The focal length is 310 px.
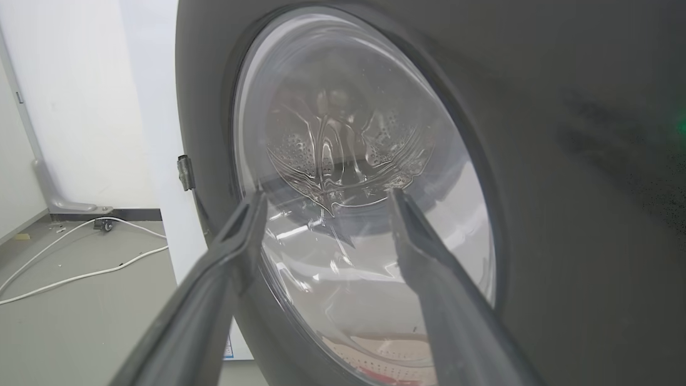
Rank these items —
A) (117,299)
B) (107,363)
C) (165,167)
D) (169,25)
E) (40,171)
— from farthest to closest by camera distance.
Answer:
(40,171) → (117,299) → (107,363) → (165,167) → (169,25)

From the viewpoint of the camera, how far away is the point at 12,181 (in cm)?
89.2

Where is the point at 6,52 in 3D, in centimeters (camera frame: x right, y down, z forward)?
(-101.8, -42.5, 82.3)

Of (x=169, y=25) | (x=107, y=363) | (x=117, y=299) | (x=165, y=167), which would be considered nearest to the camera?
(x=169, y=25)

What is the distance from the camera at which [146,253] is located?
0.967 metres

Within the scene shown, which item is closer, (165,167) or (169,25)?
(169,25)

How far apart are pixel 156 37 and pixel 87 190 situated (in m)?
1.004

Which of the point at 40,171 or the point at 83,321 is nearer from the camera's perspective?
the point at 83,321

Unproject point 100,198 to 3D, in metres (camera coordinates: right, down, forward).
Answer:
(-0.889, 0.020, 1.077)

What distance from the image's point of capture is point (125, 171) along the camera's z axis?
1041mm

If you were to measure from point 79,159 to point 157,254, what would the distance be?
44.9 cm

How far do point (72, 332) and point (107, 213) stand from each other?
20.00 inches

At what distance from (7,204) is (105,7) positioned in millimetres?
681

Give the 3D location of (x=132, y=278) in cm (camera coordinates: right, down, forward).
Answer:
(-61.0, 24.9, 86.6)

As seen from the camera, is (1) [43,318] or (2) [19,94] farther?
(2) [19,94]

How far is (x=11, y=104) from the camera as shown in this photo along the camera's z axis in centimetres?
86.8

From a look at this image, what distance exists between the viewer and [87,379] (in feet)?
1.971

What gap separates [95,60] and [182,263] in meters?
0.792

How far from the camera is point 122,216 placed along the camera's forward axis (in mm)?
1115

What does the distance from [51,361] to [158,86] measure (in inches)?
27.00

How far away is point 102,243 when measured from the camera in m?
1.010

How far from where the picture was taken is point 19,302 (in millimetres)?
762

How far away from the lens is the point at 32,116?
0.922 meters
